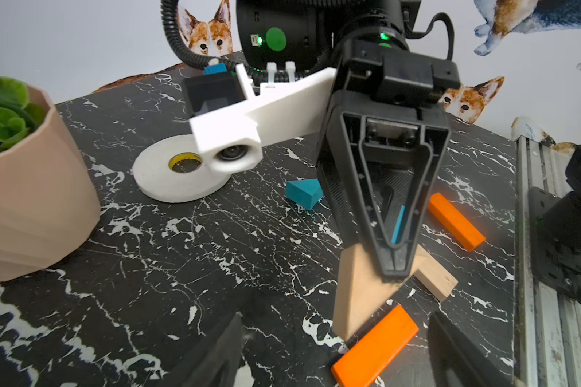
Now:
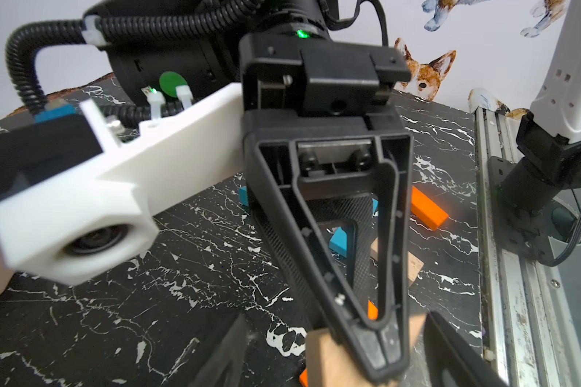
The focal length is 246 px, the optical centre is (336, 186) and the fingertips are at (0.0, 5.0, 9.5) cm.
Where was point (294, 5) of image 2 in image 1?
[384, 11]
